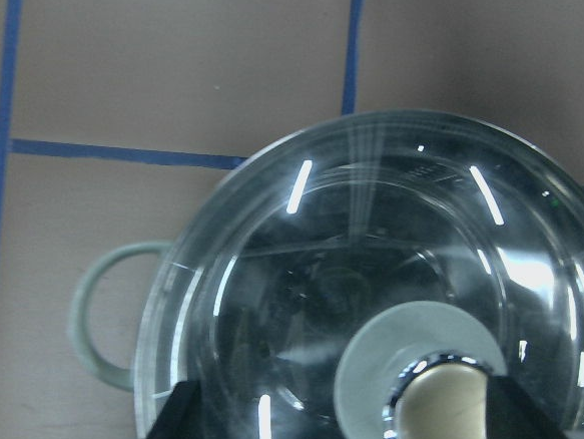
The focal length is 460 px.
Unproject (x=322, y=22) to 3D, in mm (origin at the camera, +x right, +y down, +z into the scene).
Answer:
(22, -147, 345)

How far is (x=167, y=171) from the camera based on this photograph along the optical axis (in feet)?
1.111

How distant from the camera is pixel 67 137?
33.4cm

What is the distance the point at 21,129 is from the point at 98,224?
85 mm

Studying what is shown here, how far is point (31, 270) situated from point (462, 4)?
0.374 meters

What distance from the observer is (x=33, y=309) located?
0.333 meters

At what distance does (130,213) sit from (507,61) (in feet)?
1.007

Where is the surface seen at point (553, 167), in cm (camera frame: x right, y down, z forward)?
(13.9, -2.7, 24.2)

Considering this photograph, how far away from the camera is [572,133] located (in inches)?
14.07

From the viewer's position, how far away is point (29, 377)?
33.3 cm

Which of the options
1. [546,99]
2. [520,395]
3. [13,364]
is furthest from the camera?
[546,99]

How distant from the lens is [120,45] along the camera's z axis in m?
0.337

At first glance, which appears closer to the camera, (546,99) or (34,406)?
(34,406)

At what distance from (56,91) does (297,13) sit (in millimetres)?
182

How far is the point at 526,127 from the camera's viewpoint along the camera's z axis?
355 mm

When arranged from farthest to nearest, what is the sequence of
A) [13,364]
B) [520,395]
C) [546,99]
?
[546,99]
[13,364]
[520,395]

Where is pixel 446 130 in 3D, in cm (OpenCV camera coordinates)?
(7.9, -4.5, 23.4)

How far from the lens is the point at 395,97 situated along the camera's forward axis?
0.348 m

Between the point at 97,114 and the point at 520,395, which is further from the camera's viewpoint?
the point at 97,114

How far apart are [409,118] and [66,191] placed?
0.244 metres

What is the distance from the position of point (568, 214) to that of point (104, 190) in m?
0.299

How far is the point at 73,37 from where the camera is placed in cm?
33.5
